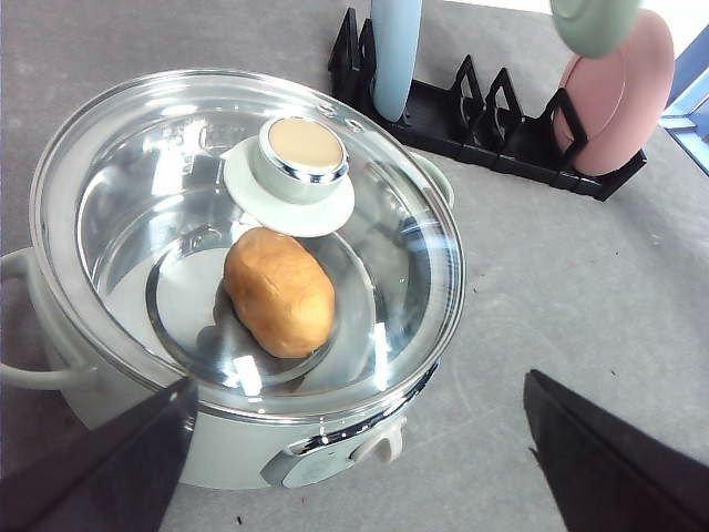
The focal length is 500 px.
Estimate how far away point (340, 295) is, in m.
0.40
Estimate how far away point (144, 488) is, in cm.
9.9
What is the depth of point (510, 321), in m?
0.51
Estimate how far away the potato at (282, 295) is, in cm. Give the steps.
Actual size: about 8.6 cm
Edge pixels: (239, 239), (320, 345)
Apparent size = sqrt((320 - 239)^2 + (345 - 239)^2) = 133 px
Depth = focal length * actual size / apparent size = 500 * 8.6 / 133 = 32.3 cm
